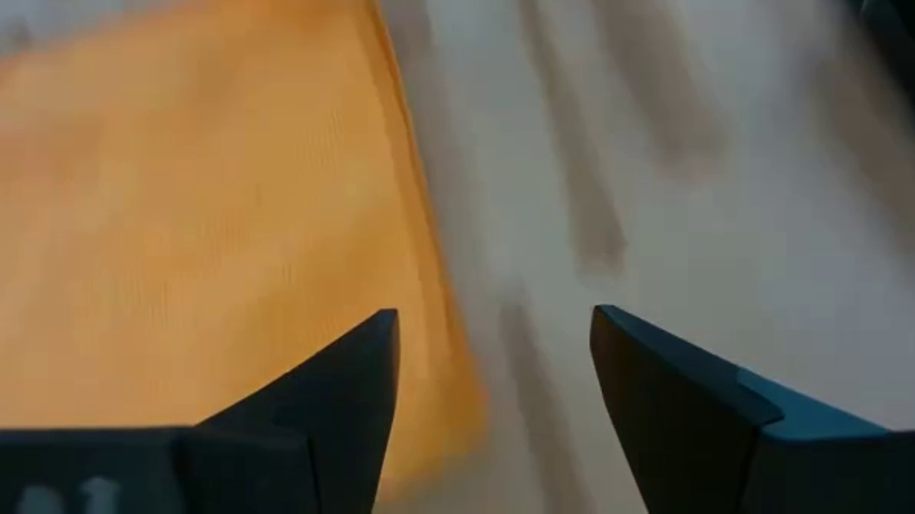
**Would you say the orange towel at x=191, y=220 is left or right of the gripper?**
That's left.

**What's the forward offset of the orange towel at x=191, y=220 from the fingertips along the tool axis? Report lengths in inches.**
Approximately 3.3 inches.

